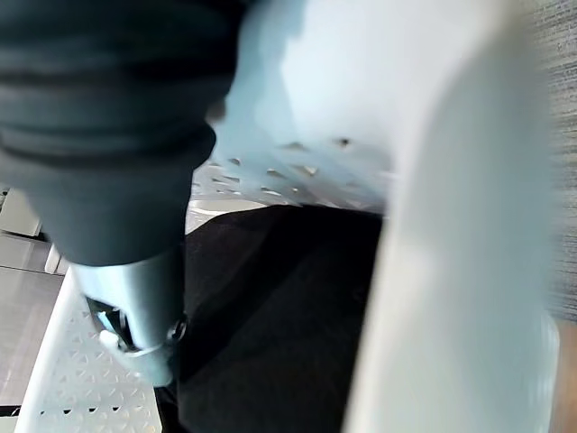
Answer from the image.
- camera depth of the spot at (355,83): 56 millimeters
- the spot at (473,183) distance to camera: 70 millimeters
- lens-to-spot at (116,390) distance: 223 millimeters
- lens-to-spot at (373,287) distance: 103 millimeters
- closer to viewer the spot at (408,337) vs the spot at (331,199): The spot at (408,337)
- estimated 3D distance, the spot at (473,183) to the spot at (355,83): 39 millimeters
- distance from camera to the spot at (556,290): 69 millimeters
